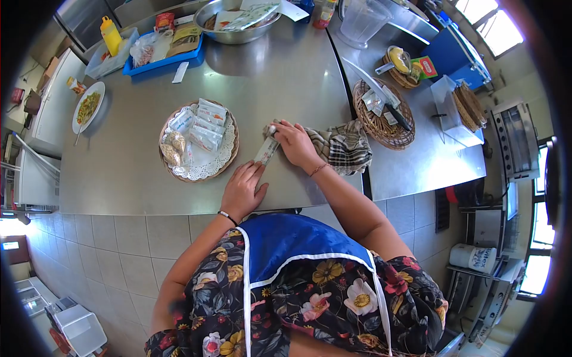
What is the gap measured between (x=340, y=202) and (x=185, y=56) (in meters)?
0.63

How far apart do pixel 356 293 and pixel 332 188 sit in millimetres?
235

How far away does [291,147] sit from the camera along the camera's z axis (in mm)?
409

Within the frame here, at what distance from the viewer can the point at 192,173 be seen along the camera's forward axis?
0.41 meters

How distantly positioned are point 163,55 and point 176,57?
7.5 cm

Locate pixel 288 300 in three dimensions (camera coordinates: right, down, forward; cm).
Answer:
(1.1, 13.7, 18.7)

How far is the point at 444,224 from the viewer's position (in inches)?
60.93

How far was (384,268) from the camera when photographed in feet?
0.64

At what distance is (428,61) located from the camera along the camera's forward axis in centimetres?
48.8

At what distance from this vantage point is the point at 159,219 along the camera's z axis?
121.4 cm

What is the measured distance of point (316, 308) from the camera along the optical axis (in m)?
0.17

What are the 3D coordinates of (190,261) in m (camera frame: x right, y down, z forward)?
(-0.176, 0.153, 0.310)

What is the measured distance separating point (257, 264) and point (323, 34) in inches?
32.58

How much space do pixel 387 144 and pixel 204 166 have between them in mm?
507

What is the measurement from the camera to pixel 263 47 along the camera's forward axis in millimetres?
559

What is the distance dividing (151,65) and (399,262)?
843mm

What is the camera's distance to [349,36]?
51.5 centimetres

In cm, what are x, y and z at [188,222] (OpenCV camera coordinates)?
(-68.0, 28.6, 123.6)
